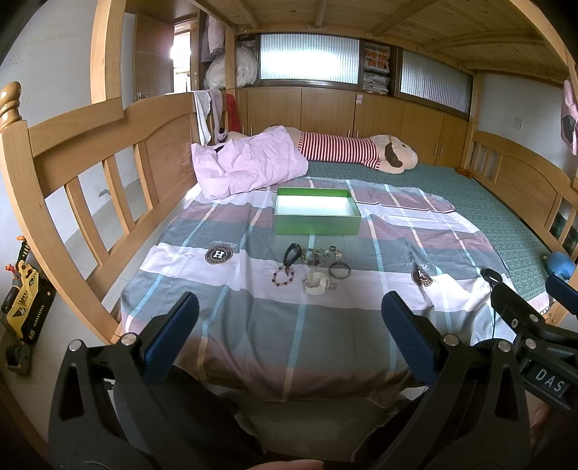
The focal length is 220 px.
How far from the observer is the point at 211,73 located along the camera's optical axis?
121.5 cm

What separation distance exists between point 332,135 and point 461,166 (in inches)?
47.73

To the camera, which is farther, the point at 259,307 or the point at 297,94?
the point at 297,94

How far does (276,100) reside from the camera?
1.359 meters

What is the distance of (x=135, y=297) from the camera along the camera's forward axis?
454 mm

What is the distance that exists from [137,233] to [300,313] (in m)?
0.522

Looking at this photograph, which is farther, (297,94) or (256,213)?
(297,94)

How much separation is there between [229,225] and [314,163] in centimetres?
75.9

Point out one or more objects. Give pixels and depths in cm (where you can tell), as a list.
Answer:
- pink pillow (249, 162): 94.0 cm
- striped plush toy (346, 148): 130.5 cm
- dark bangle (339, 270)
- white chunky bracelet (317, 282)
- open green box (317, 223): 68.0 cm
- dark beaded bracelet (284, 277)

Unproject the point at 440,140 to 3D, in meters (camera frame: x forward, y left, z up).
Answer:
(1.397, -1.237, 0.726)

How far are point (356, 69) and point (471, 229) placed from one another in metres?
1.301

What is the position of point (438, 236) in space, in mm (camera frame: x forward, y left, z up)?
(697, -556, -27)

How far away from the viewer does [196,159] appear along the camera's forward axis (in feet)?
2.844

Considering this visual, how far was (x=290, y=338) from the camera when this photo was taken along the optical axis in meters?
0.412

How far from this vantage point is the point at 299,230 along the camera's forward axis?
0.697m

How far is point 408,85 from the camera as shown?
1235 millimetres

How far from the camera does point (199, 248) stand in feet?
2.078

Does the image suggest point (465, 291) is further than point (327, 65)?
No
